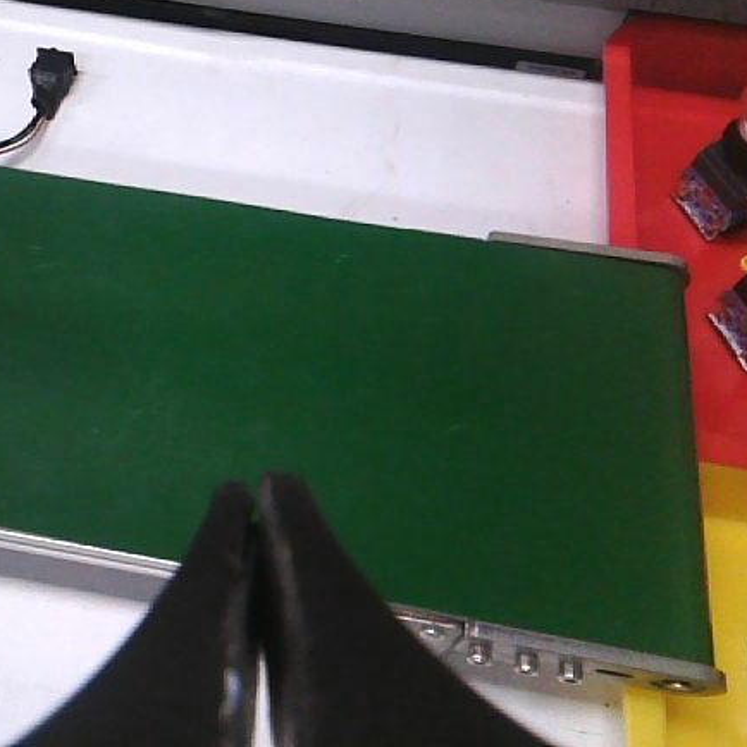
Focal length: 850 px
Horizontally, the green conveyor belt located at (78, 351) is offset from the gripper to the left.
Compared with the jaws, the red tray located at (679, 74) is off to the right.
Ignoring sideways offset, the green conveyor belt located at (78, 351) is ahead of the fingertips along the tool axis by 190 mm.
The forward offset of the red tray located at (679, 74) from the gripper's fingertips along the gripper's pointing direction is 379 mm.
In the camera picture, the vertical way to aim at the red tray located at (679, 74) is up.
